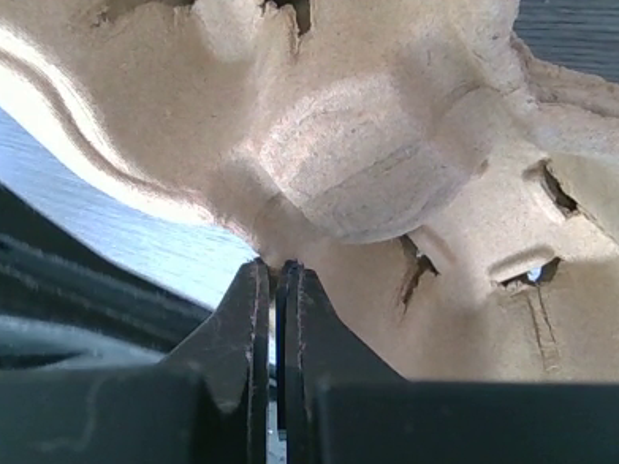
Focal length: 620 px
Q1. Which object has the greater depth, the carrier at column 309, row 62 or the spot at column 412, row 311?
a. the spot at column 412, row 311 b. the carrier at column 309, row 62
A1. a

Q2. Is the spot at column 344, row 70 nearer to the camera than the spot at column 231, row 254, or the other way round?
a. the spot at column 344, row 70 b. the spot at column 231, row 254
A2. a

Q3. If I'm looking through this camera, how far away is the spot at column 550, row 176?
a. 8 cm b. 15 cm
A3. b

Q4. The spot at column 113, row 178 to the carrier at column 309, row 62, how far?
a. 8 cm b. 5 cm c. 2 cm d. 3 cm
A4. b

